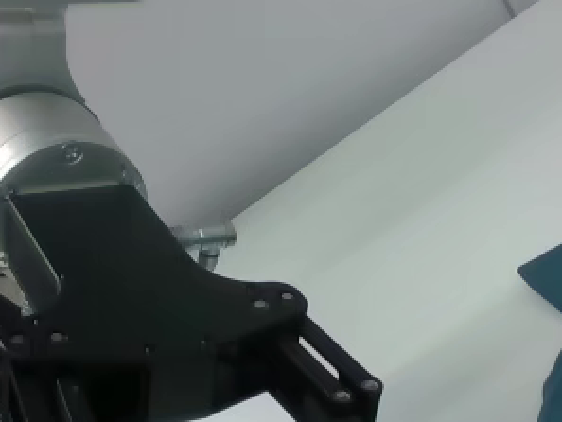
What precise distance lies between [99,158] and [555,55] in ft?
1.401

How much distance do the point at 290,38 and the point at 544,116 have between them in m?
0.282

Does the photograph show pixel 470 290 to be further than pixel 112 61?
No

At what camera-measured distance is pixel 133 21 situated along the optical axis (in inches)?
33.72

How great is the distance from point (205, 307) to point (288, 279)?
37.4 centimetres

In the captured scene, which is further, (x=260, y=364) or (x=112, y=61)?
(x=112, y=61)

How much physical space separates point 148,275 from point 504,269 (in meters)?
0.268

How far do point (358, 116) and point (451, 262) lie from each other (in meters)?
0.345

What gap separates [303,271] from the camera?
68.3 cm

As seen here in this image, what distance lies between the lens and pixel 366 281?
2.058 ft

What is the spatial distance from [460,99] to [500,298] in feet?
0.845

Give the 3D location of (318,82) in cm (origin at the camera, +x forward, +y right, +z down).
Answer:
(91.1, 3.0, -10.2)

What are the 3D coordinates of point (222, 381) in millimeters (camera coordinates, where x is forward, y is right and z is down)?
(307, -16, 46)

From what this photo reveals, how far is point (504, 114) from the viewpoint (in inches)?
27.65

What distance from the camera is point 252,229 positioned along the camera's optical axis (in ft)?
2.595

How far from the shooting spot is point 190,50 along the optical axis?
0.875 meters

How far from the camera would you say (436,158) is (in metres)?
0.708

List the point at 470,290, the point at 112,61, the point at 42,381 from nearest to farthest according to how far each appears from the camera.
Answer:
the point at 42,381, the point at 470,290, the point at 112,61

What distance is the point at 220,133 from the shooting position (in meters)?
0.898

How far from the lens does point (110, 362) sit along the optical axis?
0.946ft

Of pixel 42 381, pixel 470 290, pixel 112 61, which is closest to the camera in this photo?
pixel 42 381

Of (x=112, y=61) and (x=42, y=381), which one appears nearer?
(x=42, y=381)

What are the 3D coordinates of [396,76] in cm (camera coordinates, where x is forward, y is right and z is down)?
(92.2, 9.2, -10.7)
